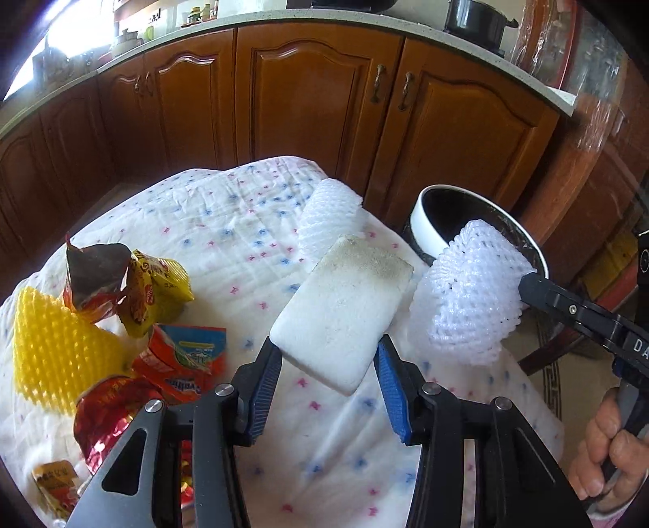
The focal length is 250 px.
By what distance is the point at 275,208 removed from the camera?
27.2cm

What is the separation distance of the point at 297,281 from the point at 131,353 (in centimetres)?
15.7

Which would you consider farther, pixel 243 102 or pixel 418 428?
pixel 243 102

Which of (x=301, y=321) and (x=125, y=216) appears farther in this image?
(x=125, y=216)

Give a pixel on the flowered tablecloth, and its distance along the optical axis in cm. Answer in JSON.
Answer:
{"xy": [227, 227], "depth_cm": 24.5}

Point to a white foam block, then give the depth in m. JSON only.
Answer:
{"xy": [345, 308], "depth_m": 0.120}

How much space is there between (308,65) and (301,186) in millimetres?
468

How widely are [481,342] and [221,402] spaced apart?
121 millimetres

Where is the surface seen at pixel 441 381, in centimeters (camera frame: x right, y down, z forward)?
(8.8, 8.0, 16.9)

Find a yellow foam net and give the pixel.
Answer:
[53,345]

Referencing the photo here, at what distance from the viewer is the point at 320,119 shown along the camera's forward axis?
595 mm

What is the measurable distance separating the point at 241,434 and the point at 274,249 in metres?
0.19

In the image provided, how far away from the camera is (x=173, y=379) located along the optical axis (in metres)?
0.12

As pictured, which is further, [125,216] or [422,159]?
[422,159]

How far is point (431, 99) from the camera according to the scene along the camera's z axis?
0.47 m

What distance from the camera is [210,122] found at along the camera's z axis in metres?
0.66

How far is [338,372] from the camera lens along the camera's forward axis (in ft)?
0.34

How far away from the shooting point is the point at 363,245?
5.61 inches

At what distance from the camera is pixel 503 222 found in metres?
0.32

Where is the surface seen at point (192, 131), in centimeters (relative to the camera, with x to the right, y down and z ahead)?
(-49.0, -53.2, 70.0)
